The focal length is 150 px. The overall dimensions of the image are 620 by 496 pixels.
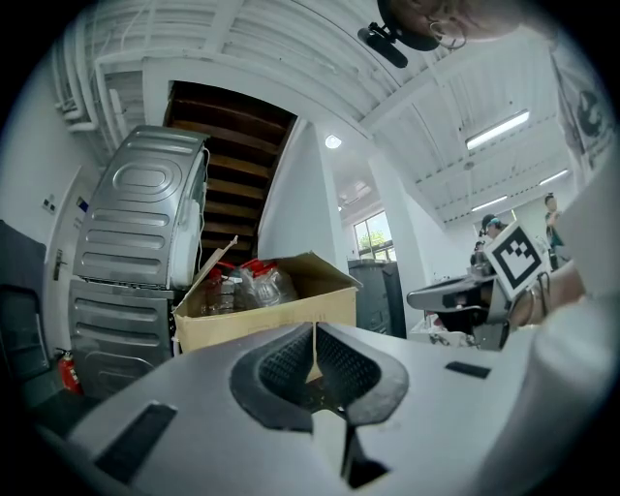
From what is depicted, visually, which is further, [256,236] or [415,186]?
[415,186]

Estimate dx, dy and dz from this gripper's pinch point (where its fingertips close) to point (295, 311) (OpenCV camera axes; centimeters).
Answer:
(-4.8, 11.4, 25.4)

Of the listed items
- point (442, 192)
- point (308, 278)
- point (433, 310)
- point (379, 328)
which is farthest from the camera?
point (442, 192)

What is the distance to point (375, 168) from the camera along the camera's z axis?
156.8cm

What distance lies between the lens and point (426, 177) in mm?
2311

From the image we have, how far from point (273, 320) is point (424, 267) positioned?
4.466 ft

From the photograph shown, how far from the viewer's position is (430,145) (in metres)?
1.590

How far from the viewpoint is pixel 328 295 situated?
426 millimetres

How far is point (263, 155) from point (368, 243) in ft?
18.001

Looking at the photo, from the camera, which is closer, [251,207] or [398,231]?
[398,231]

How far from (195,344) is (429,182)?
3666 mm

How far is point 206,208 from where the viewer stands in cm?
150.8

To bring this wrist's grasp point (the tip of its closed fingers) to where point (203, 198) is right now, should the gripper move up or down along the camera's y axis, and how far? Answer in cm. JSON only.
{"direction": "up", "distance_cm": 43.4}

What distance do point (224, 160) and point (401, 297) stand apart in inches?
94.80

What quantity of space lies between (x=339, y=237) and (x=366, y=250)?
5.573 metres

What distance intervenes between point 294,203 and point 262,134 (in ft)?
2.920

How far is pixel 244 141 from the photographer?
4.020 feet

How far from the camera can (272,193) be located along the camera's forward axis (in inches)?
77.83

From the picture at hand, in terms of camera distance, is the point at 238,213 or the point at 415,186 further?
the point at 415,186

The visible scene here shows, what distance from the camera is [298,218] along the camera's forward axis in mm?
1251

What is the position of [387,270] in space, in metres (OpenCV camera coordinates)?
(0.809, 0.243, 1.427)

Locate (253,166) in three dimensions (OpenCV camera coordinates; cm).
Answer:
(-65.6, -92.8, 146.5)

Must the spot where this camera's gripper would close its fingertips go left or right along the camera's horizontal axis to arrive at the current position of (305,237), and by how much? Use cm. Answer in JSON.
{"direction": "left", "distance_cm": 5.2}

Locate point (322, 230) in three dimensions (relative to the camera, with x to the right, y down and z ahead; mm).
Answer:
(72, -118, 961)

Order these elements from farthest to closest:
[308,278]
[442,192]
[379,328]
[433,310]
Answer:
[442,192], [379,328], [308,278], [433,310]

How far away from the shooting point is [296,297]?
699mm

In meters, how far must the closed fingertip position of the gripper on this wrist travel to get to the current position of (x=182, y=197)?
0.761
